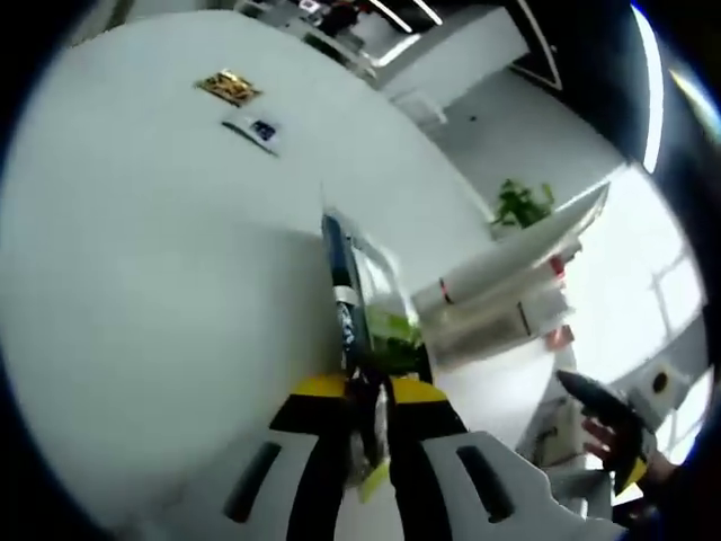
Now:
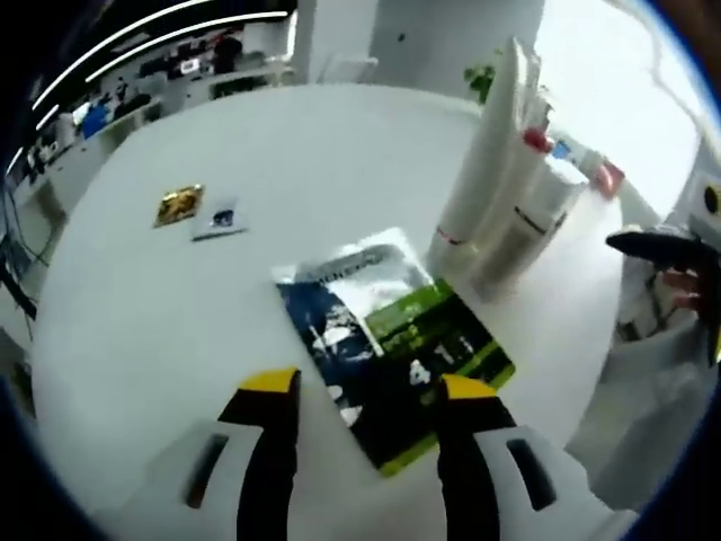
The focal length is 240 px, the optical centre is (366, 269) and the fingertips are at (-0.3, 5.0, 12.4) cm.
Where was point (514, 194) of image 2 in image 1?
[518, 292]
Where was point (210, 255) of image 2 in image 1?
[229, 148]
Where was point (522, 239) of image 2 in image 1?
[503, 330]
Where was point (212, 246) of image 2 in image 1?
[236, 143]
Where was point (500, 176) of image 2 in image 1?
[520, 271]
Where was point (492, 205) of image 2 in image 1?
[498, 289]
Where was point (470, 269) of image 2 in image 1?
[437, 334]
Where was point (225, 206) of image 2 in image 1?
[270, 123]
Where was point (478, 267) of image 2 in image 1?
[448, 335]
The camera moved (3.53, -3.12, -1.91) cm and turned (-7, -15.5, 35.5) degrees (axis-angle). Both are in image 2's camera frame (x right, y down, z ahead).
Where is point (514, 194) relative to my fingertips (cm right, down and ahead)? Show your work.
Match in image 1: (518, 292)
Lens distortion: noticeable, but triangulation still works here
With the camera's turn undone = (518, 292) rotated by (7, 15.5, -35.5) degrees = (601, 125)
Parallax in x = 601 - 514 = 87 px
Pixels from centre = 601 - 366 = 235 px
Depth = (focal length * move right - pixels from centre * move ahead) / parallax = (240 * 3.53 - 235 * (-1.91)) / 87 = (847.2 - (-448.85)) / 87 = 1296.05 / 87 = 14.9 cm
Right of the camera ≈ 11.1 cm
Down from the camera ≈ -5.6 cm
Offset = (right, down, depth) - fingertips = (11.1, -5.6, 14.9) - (-0.3, 5.0, 12.4) = (11.4, -10.6, 2.5) cm
Between the fingers? no
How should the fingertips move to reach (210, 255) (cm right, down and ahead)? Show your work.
Match in image 1: (229, 148)
Lens distortion: noticeable, but triangulation still works here
With the camera's turn undone = (229, 148) rotated by (7, 15.5, -35.5) degrees = (251, 207)
Parallax in y = 207 - 255 = -48 px
Pixels from centre = 207 - 269 = -62 px
Depth = (focal length * move down - pixels from centre * move ahead) / parallax = (240 * (-3.12) - (-62) * (-1.91)) / (-48) = (-748.8 - 118.42) / (-48) = -867.22 / (-48) = 18.1 cm
Right of the camera ≈ -13.9 cm
Down from the camera ≈ -1.2 cm
Offset = (right, down, depth) - fingertips = (-13.9, -1.2, 18.1) - (-0.3, 5.0, 12.4) = (-13.6, -6.2, 5.7) cm
Between the fingers? no
